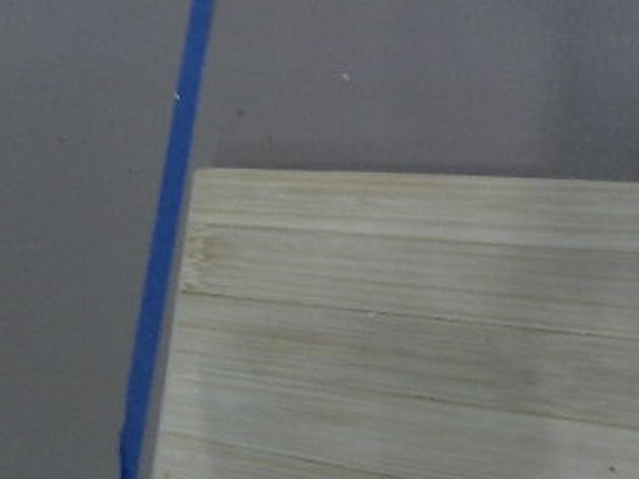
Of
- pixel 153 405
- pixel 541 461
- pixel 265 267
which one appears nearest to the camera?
pixel 541 461

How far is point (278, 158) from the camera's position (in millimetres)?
292

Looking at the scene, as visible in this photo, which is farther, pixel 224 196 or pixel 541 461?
pixel 224 196

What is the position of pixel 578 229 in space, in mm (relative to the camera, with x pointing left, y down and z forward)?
(-72, -3, 231)

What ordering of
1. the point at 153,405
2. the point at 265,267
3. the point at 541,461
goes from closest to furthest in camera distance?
the point at 541,461 < the point at 265,267 < the point at 153,405

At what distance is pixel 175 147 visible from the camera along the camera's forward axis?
12.21 inches

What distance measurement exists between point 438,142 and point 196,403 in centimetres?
11.4

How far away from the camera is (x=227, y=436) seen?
0.27m

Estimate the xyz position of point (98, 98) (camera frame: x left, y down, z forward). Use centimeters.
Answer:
(8.5, -5.5, 32.8)

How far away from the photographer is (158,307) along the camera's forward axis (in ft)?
0.99

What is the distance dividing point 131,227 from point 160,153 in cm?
2.9

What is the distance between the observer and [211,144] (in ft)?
1.00

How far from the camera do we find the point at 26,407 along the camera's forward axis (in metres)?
0.32

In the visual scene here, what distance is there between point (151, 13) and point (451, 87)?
0.13 m

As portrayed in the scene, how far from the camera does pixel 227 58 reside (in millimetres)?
307

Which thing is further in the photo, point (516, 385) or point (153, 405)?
point (153, 405)

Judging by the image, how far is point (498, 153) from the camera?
260 millimetres

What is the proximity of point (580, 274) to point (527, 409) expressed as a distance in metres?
0.04

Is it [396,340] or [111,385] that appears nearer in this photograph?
[396,340]

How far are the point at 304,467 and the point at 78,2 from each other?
206 millimetres

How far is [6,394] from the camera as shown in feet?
1.06

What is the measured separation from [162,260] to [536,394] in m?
0.14

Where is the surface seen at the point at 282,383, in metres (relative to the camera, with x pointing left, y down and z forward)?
(0.011, 0.044, 0.261)
